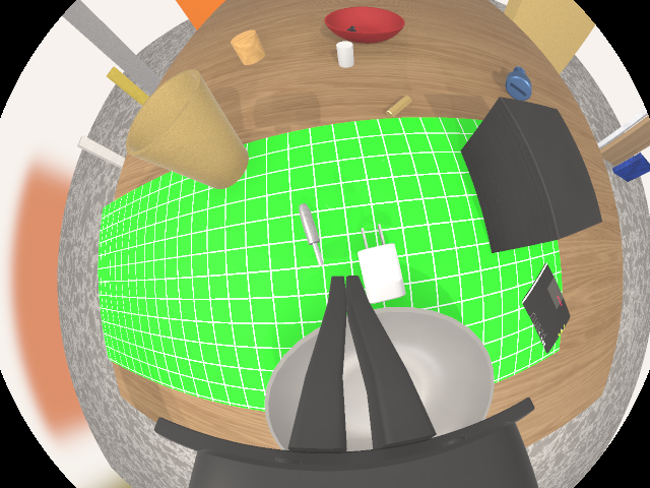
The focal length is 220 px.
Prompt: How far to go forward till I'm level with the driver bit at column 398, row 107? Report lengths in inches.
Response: 4.7 in

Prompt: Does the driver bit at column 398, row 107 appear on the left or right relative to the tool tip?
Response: Right

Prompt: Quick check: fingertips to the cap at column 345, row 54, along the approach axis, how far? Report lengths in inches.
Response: 6.4 in

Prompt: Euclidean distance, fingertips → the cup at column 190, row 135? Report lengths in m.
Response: 0.132 m

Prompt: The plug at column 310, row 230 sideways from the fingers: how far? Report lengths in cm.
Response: Left 2.1 cm

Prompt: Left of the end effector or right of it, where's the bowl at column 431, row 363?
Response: Right

